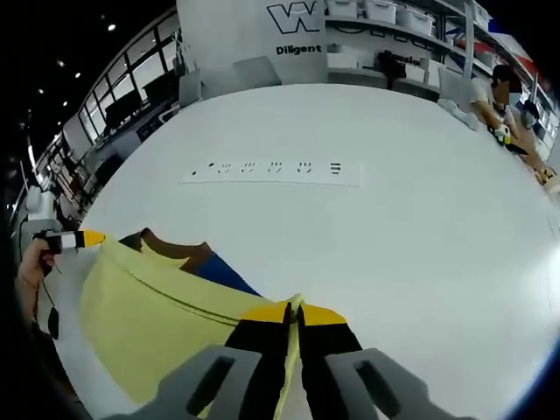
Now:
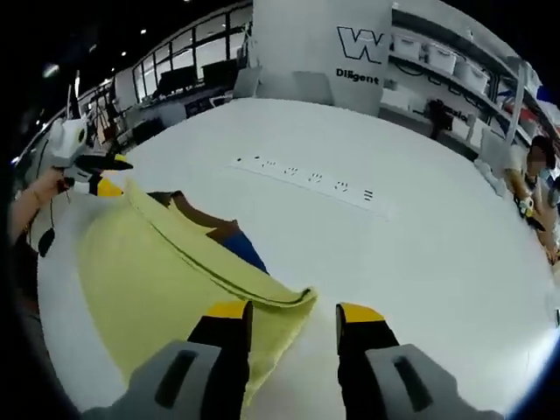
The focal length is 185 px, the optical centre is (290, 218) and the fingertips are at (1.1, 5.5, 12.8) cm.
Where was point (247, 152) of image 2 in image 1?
[200, 163]
